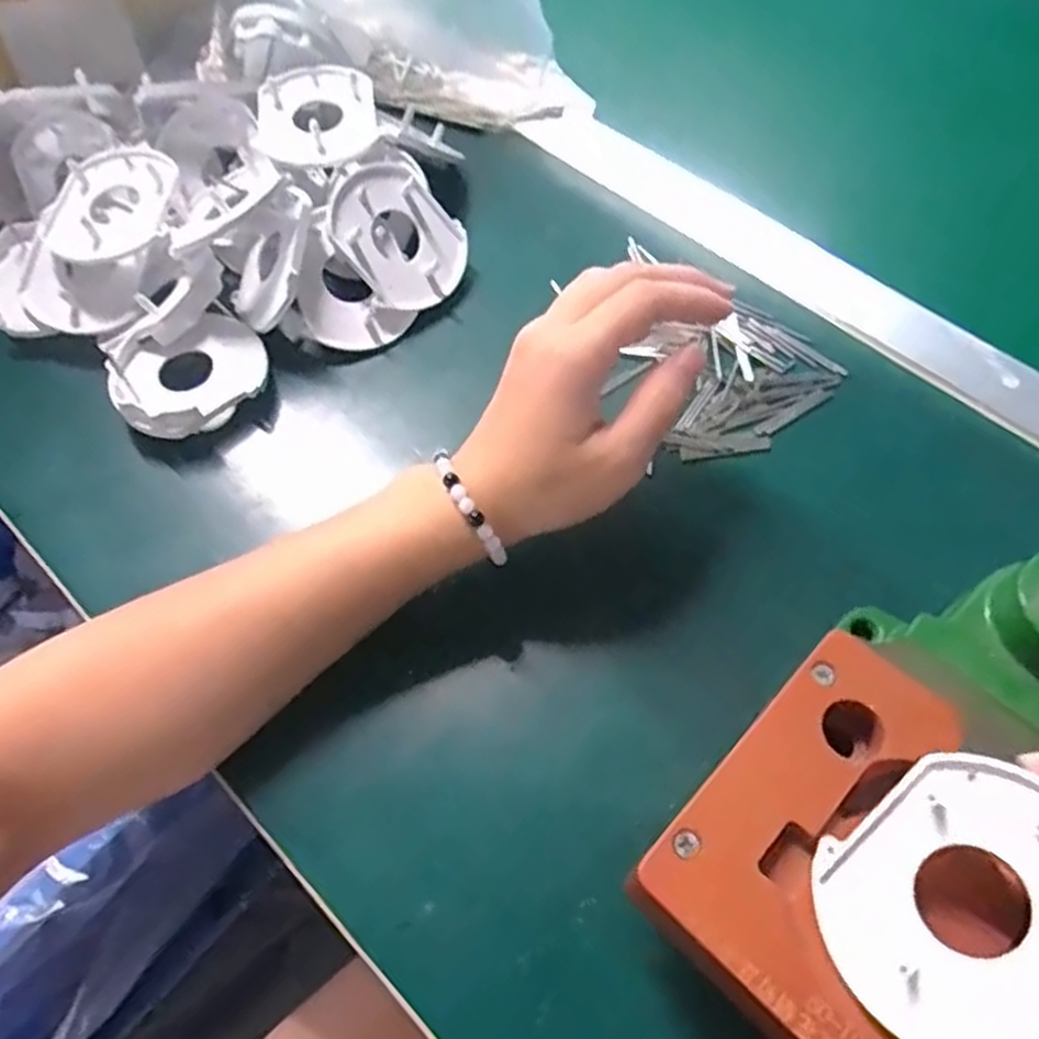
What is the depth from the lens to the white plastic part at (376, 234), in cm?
40.2
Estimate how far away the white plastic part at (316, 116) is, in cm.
41.0
